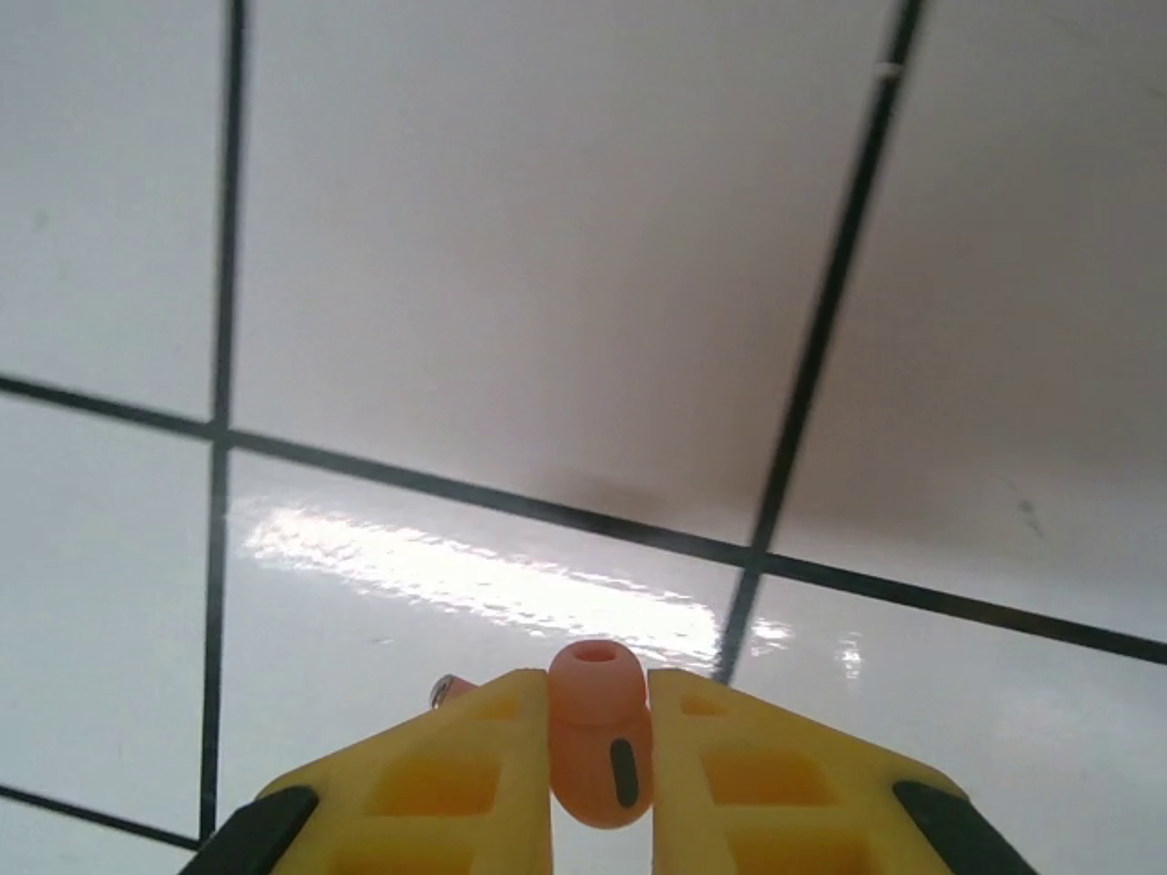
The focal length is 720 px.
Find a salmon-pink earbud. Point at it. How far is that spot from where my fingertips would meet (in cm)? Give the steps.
Where the fingertips would meet: at (599, 710), depth ≈ 9.3 cm
Salmon-pink earbud: at (598, 726), depth ≈ 9.7 cm
Ahead = object depth - fingertip depth = 9.7 - 9.3 = 0.4 cm
Right of the fingertips ≈ 0.0 cm
Down from the fingertips ≈ 0.4 cm
Straight-line distance = sqrt(ahead^2 + right^2 + down^2) = sqrt(0.4^2 + 0.0^2 + 0.4^2) = 0.6 cm
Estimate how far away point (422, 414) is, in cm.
12.6
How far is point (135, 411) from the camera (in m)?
0.13
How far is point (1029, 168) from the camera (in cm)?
10.2
